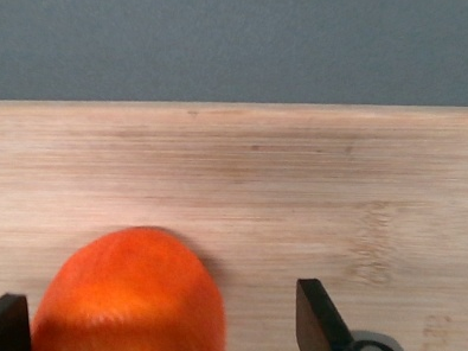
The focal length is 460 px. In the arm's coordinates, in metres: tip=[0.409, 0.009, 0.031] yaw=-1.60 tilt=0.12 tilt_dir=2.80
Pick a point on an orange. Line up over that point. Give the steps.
Orange: at (130, 324)
Where the gripper would land: (164, 310)
Error right in the image ~ -0.007 m
Error up in the image ~ 0.011 m (measured in the arm's xy plane; from this camera angle, the point appears below the landing spot)
Image right, in the arm's axes = (cos(yaw), sin(yaw)) = (cos(-1.60), sin(-1.60)) = (-0.029, -1.000)
Image up, in the arm's axes = (-sin(yaw), cos(yaw)) = (1.000, -0.029)
Move = error right * image right + error up * image up = -0.007 * (-0.029, -1.000) + 0.011 * (1.000, -0.029) = (0.011, 0.007) m
Target = tip + move = (0.409, 0.009) + (0.011, 0.007) = (0.420, 0.016) m
Distance to move = sqrt(0.011**2 + 0.007**2) = 0.013 m
Lined up before moving (within 0.02 m)? 0.013 < 0.02, so yes
